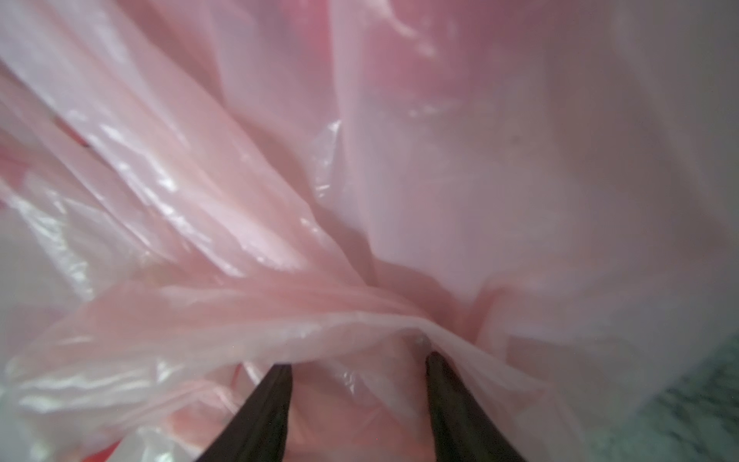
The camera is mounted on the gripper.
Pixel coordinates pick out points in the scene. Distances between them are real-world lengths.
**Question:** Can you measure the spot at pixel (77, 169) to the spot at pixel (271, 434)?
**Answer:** Estimated: 9.5 cm.

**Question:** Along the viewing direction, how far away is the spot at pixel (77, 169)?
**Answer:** It's roughly 7.8 cm from the lens.

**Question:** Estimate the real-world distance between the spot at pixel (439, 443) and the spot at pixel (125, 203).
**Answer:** I get 12.0 cm.

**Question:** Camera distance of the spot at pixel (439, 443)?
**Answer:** It's 8.3 cm away.

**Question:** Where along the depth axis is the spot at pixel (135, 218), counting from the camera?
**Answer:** Somewhere near 7.9 cm.

